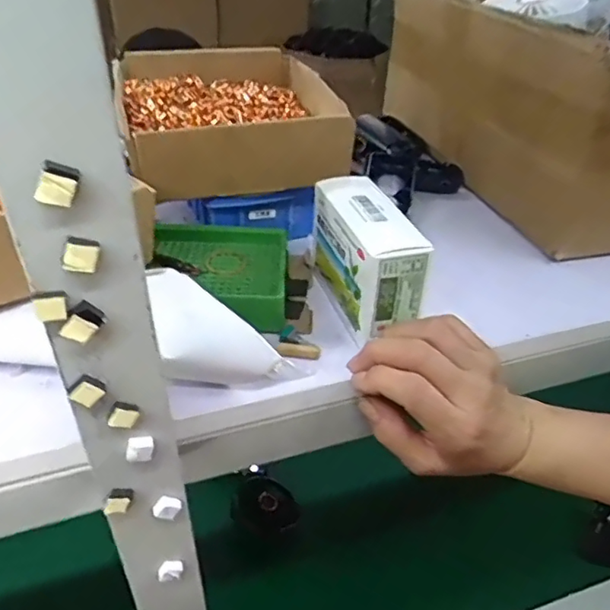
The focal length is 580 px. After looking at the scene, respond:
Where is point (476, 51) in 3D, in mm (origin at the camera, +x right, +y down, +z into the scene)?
(157, -233, 535)

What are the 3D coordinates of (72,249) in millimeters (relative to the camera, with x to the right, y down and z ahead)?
(-80, -19, 201)

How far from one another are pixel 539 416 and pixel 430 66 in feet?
1.255

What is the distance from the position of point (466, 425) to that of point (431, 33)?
1.352ft

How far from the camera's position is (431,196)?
0.569 metres

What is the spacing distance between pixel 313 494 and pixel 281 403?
19.33 inches

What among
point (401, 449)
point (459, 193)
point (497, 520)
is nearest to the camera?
point (401, 449)

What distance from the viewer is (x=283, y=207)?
470mm

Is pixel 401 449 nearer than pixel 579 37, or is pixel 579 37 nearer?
pixel 401 449

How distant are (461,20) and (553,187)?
180 millimetres

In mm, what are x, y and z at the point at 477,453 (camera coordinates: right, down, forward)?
(107, 92, 362)

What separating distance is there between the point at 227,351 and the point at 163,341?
4.0 cm

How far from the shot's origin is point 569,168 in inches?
18.18

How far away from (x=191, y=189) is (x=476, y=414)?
0.244 m

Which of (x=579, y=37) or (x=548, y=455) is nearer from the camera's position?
(x=548, y=455)

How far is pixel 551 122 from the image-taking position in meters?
0.472

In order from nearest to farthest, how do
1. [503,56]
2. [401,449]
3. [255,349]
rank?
1. [255,349]
2. [401,449]
3. [503,56]

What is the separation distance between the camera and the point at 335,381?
364mm

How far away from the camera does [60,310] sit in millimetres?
212

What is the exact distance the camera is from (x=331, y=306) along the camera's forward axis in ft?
1.370

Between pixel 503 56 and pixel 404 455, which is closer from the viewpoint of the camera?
pixel 404 455

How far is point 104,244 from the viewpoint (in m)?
0.209

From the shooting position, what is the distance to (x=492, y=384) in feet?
1.198
